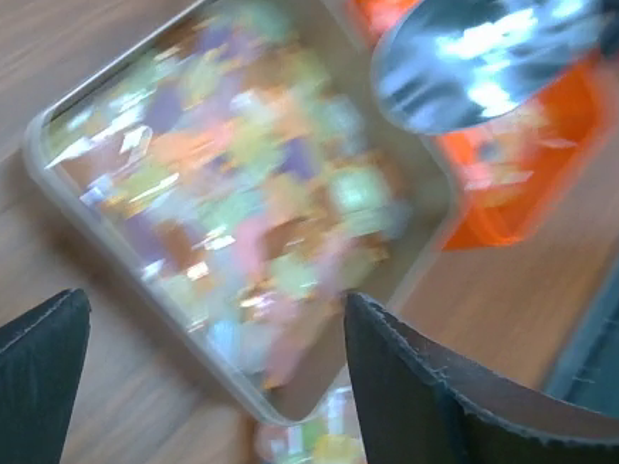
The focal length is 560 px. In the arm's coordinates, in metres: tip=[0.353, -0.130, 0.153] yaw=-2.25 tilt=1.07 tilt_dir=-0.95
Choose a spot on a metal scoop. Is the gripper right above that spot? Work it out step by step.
Metal scoop: pixel (500, 30)
Where the gripper would land: (98, 304)
Error right in the image ≈ 0.116 m
Error up in the image ≈ 0.104 m
Image right, in the arm's axes = (cos(yaw), sin(yaw)) = (cos(-2.25), sin(-2.25)) = (-0.628, -0.778)
Image up, in the arm's axes = (-sin(yaw), cos(yaw)) = (0.778, -0.628)
Move = error right * image right + error up * image up = 0.116 * (-0.628, -0.778) + 0.104 * (0.778, -0.628) = (0.008, -0.156) m
New position = tip + move = (0.353, -0.130) + (0.008, -0.156) = (0.361, -0.286) m
Length of the move = sqrt(0.008^2 + (-0.156)^2) = 0.156 m
Lined up (within 0.02 m)? 0.156 >= 0.02, so no
